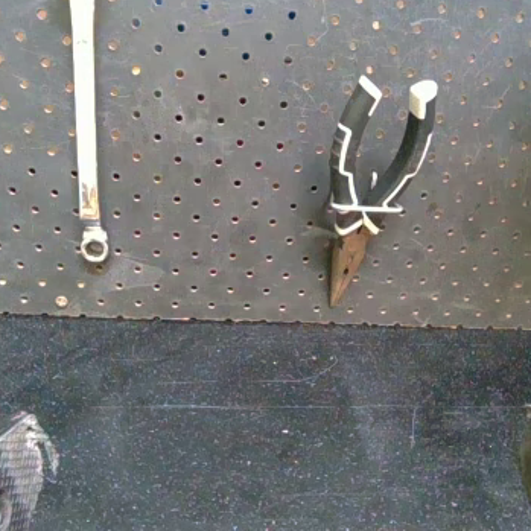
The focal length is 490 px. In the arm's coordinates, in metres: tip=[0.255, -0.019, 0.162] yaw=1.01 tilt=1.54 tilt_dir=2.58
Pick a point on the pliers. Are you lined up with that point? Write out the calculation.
Pliers: pixel (349, 259)
Spot straight below the gripper: below the picture
Gap right in the picture ~ 0.052 m
Gap up in the picture ~ 0.237 m
Picture right, in the arm's axes = (cos(yaw), sin(yaw)) = (cos(1.01), sin(1.01)) = (0.532, 0.847)
Picture up, in the arm's axes = (-sin(yaw), cos(yaw)) = (-0.847, 0.532)
Move = gap right * picture right + gap up * picture up = 0.052 * (0.532, 0.847) + 0.237 * (-0.847, 0.532) = (-0.173, 0.170) m
Target = tip + move = (0.255, -0.019) + (-0.173, 0.170) = (0.082, 0.151) m
Distance to move = sqrt((-0.173)**2 + 0.170**2) = 0.243 m
Lined up (within 0.02 m)? 0.243 >= 0.02, so no
